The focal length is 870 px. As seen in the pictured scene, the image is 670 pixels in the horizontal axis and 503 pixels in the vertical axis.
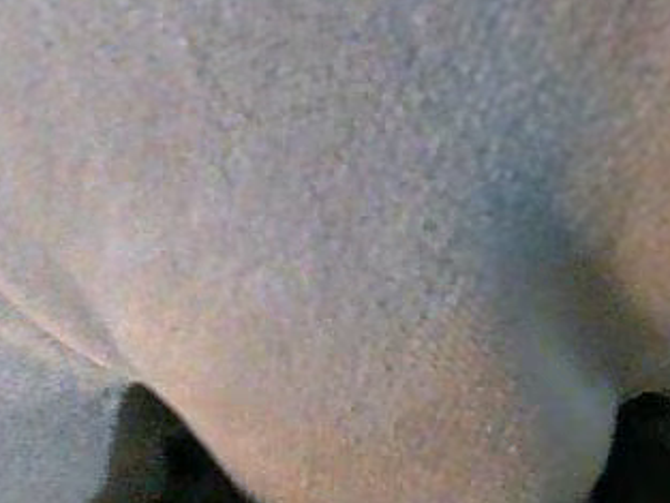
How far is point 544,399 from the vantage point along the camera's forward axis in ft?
0.204

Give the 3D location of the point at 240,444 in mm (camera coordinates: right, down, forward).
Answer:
(-7, 15, 66)

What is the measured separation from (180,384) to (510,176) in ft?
0.094

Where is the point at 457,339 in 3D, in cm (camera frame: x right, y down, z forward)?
(0.8, 0.6, 5.9)

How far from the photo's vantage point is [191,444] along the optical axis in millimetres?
68

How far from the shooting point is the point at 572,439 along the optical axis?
0.064 m

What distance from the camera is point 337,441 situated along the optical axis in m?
0.062

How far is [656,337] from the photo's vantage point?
0.221 feet

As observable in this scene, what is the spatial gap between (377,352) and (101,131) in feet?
0.083

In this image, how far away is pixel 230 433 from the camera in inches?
2.58

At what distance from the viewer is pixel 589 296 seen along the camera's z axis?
2.47 inches

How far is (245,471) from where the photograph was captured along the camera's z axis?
6.7cm

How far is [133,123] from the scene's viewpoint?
0.203 feet

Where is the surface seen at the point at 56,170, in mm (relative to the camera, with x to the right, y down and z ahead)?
(-21, -6, 66)

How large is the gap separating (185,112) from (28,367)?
5.1cm

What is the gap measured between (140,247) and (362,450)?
22 mm

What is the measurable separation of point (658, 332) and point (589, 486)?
0.52 inches
